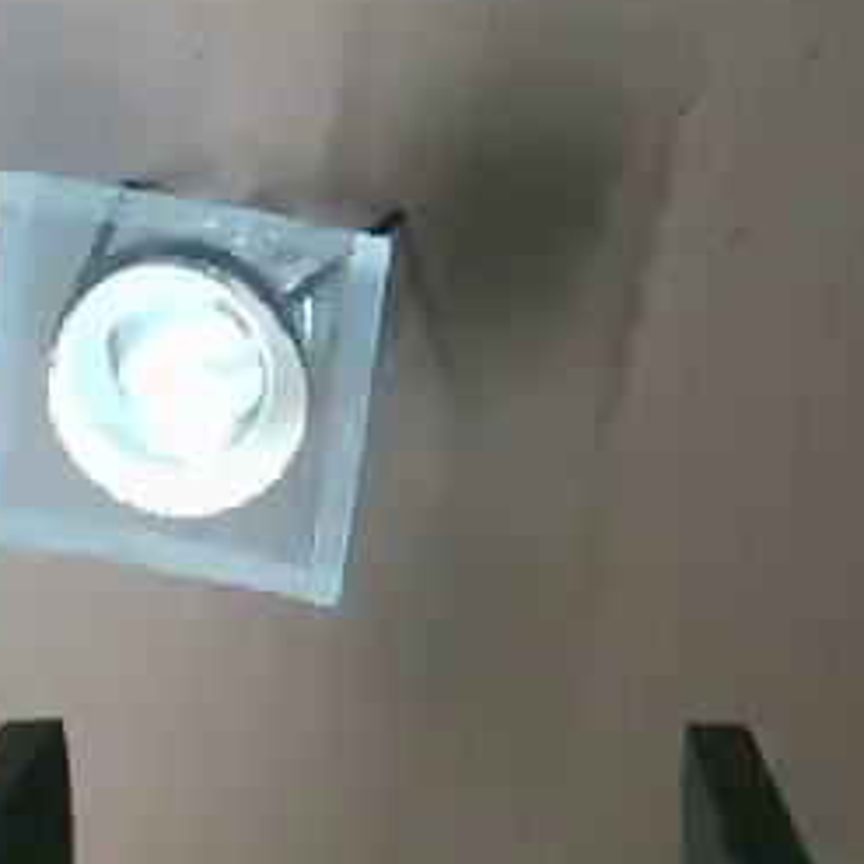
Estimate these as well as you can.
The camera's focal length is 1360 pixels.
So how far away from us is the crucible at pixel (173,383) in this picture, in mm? 427mm
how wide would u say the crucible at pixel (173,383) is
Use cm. 8.6cm
